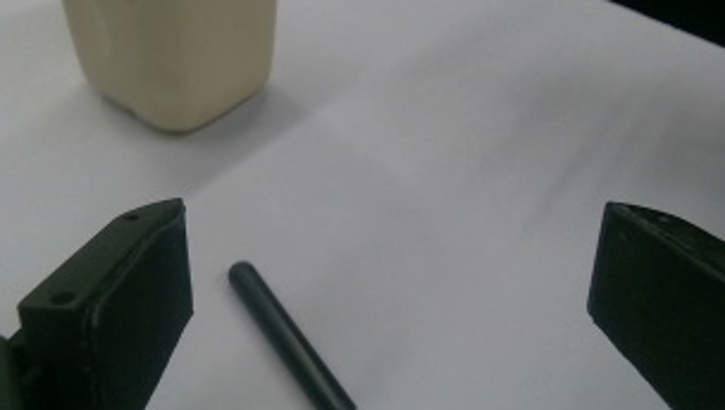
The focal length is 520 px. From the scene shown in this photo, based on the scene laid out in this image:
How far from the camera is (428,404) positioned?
19.1 centimetres

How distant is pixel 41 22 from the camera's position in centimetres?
30.5

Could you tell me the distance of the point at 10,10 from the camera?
307 mm

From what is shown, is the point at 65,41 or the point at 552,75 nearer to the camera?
the point at 65,41

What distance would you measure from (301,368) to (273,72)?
0.191 m

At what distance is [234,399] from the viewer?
0.178 metres

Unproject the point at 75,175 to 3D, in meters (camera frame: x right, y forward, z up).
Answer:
(-0.133, 0.233, 0.014)

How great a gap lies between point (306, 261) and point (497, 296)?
3.36 inches

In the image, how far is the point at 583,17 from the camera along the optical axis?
1.388 ft

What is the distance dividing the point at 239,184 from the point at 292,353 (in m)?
0.095

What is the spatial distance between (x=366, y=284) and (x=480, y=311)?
0.050 meters

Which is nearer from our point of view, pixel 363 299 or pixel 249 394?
pixel 249 394

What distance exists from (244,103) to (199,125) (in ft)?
0.115

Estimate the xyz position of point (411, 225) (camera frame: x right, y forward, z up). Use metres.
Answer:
(0.023, 0.249, -0.010)

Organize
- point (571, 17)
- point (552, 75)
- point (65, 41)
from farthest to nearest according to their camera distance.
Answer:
point (571, 17)
point (552, 75)
point (65, 41)

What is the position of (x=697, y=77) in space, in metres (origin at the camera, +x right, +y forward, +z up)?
(0.243, 0.388, 0.092)

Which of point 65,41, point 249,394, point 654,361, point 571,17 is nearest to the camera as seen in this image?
point 654,361

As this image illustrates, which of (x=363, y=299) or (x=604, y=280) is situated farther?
(x=363, y=299)

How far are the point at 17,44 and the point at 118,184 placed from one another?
0.130 metres

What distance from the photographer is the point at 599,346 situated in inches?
8.73

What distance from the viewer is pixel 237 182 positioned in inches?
9.75

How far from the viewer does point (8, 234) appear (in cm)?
20.5

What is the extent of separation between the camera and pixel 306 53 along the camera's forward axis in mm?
330
